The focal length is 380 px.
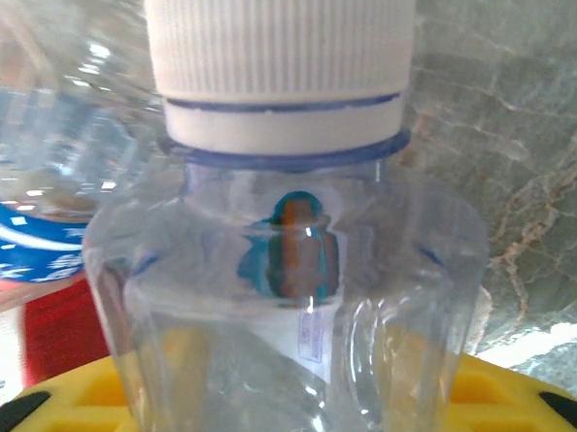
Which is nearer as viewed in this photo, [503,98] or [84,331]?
[503,98]

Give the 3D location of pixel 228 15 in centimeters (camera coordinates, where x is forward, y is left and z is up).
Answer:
(9.0, 1.4, 4.9)

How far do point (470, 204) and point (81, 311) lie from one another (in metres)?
0.160

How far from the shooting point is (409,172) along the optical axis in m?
0.107

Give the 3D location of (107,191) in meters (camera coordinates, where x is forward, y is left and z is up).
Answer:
(0.161, 0.077, 0.010)

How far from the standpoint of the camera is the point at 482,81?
3.61 inches

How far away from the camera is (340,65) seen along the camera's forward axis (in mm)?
95

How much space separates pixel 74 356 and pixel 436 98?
0.172m

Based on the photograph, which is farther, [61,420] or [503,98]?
[503,98]

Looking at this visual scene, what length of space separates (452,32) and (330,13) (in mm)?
31

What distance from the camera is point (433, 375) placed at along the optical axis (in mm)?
71

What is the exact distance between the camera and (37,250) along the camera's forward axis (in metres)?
0.139

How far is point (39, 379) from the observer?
15.2cm

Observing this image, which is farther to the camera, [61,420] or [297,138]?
[297,138]

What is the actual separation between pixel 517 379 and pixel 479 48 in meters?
0.074

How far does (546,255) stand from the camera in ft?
0.310

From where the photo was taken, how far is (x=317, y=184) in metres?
0.108
